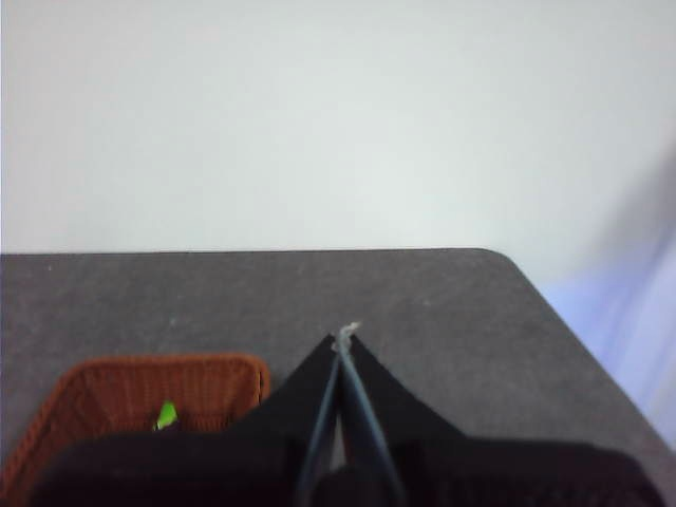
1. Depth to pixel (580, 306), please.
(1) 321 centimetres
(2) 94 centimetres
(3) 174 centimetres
2
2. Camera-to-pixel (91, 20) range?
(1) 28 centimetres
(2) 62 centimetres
2
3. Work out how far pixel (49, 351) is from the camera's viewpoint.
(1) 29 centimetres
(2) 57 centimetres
2
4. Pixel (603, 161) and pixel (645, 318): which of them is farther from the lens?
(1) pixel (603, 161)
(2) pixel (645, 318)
2
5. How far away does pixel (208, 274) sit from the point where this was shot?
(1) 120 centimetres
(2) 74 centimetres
2
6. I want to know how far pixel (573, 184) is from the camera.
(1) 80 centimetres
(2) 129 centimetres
1
